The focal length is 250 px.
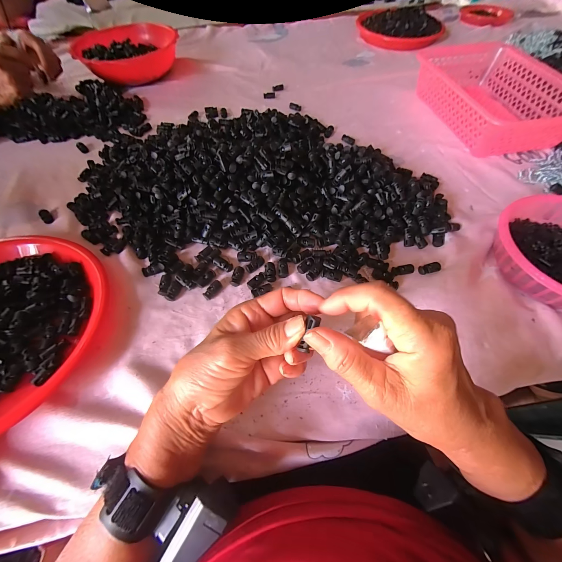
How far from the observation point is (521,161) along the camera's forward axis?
17.72 inches

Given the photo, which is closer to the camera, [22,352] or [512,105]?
[22,352]

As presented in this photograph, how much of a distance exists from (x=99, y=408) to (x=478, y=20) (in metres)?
1.32

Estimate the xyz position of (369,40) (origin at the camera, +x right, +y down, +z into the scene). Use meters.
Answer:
(0.244, -0.664, 0.693)

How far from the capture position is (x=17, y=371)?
0.27 m

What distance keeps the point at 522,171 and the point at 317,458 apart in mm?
556

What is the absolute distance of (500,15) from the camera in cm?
76.6

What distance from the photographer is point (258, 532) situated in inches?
7.68

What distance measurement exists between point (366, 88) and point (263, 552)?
78.8cm

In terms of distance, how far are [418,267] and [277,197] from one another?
0.22 m

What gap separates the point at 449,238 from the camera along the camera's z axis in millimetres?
363

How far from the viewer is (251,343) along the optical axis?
184mm

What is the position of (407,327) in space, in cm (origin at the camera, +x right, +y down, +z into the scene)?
(7.6, 2.8, 15.1)

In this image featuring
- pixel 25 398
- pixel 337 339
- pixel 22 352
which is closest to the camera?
pixel 337 339

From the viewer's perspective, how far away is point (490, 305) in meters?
0.31

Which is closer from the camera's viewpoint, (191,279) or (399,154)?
(191,279)

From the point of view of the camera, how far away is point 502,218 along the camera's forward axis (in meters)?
0.33

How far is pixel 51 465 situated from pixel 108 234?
27.6 cm

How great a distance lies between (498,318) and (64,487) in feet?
1.60

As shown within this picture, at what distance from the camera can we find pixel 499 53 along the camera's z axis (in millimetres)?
524

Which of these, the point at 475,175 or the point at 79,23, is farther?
the point at 79,23

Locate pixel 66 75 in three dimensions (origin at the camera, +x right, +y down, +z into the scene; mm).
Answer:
(-517, -497, 607)

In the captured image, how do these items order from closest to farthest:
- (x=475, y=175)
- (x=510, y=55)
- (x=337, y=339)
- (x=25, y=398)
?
(x=337, y=339) → (x=25, y=398) → (x=475, y=175) → (x=510, y=55)
